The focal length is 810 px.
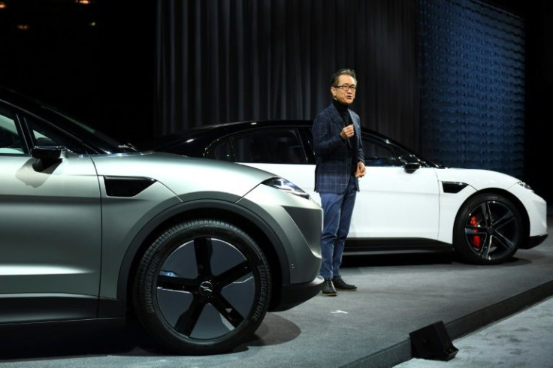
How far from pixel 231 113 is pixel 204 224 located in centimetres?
732

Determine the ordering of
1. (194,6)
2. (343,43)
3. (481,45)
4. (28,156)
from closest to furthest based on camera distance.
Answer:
(28,156)
(194,6)
(343,43)
(481,45)

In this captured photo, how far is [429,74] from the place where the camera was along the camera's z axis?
15422mm

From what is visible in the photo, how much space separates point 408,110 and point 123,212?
1116 cm

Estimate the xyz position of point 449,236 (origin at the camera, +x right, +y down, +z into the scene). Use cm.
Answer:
(168, 51, 786)

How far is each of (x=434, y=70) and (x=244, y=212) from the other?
1190 cm

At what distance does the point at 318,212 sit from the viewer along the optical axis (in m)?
4.62

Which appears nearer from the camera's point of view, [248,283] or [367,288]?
[248,283]

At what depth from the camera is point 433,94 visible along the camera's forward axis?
15562 millimetres

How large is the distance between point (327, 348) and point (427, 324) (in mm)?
840

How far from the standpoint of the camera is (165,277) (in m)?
4.22

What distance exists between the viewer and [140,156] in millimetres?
4309

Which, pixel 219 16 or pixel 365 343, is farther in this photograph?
pixel 219 16

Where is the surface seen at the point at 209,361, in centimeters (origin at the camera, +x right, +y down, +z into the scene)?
(-35, 93, 423)

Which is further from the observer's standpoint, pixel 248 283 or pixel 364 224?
pixel 364 224

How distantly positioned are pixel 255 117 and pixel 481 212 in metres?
4.53

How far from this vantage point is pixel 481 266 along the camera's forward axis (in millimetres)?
8047

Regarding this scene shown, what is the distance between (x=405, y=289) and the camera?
6.64 m

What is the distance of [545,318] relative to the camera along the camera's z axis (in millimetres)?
5949

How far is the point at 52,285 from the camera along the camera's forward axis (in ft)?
13.1

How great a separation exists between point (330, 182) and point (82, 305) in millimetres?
2586

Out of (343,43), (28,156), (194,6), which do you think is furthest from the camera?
(343,43)

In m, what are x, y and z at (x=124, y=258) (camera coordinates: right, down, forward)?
(-0.77, 0.38, 4.11)
